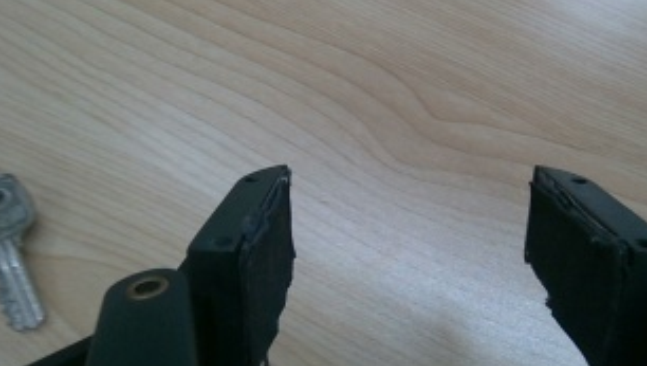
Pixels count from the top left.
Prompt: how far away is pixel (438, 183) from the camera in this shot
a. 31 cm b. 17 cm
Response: b

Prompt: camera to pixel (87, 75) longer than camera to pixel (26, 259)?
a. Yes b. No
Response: a

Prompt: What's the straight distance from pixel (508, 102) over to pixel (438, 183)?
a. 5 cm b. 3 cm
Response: a

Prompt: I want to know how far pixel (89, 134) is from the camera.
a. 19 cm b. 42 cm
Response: a

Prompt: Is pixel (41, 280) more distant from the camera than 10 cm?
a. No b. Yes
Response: b

